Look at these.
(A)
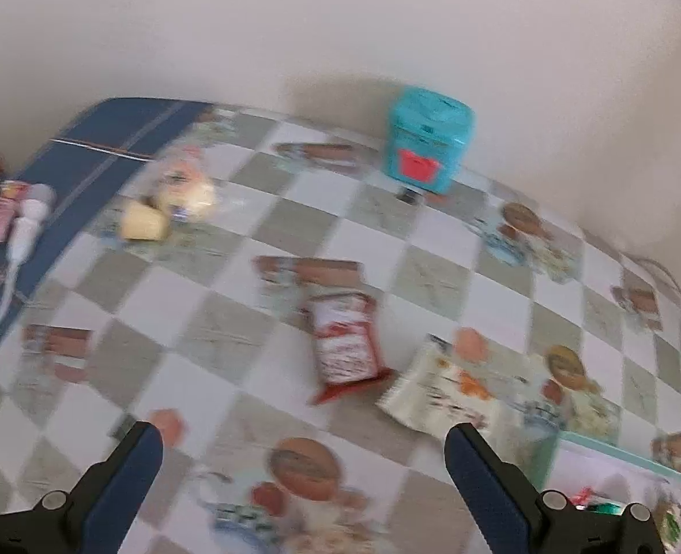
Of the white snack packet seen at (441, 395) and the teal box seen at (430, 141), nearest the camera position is the white snack packet.
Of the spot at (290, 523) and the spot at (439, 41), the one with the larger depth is the spot at (439, 41).
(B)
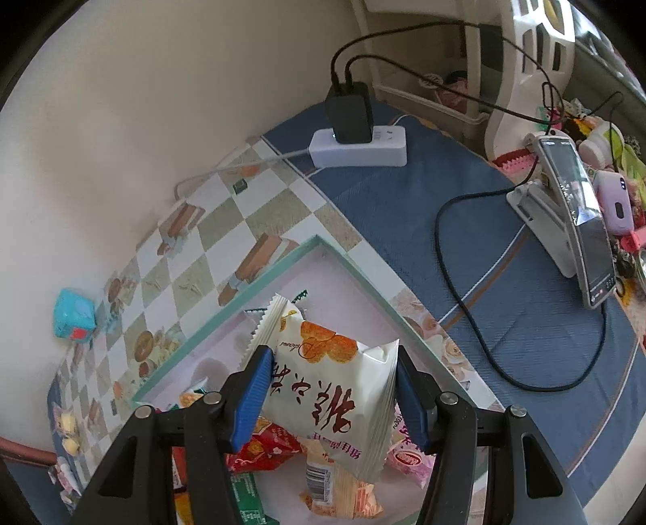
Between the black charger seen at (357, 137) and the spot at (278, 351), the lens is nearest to the spot at (278, 351).
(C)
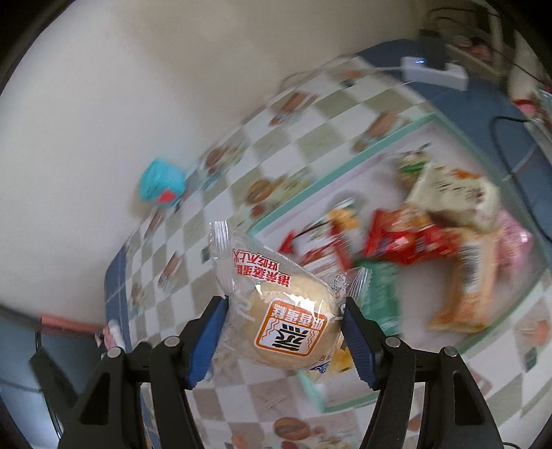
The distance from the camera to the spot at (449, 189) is 14.3cm.
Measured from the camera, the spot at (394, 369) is 5.6cm away.
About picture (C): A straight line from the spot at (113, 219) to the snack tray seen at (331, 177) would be 60.1cm long.
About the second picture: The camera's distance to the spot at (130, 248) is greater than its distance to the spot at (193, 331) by 10.5cm.
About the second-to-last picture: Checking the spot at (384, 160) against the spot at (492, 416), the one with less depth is the spot at (492, 416).
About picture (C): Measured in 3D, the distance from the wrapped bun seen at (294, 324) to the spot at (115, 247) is 74.9cm.
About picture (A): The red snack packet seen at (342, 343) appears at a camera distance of 23.7cm.
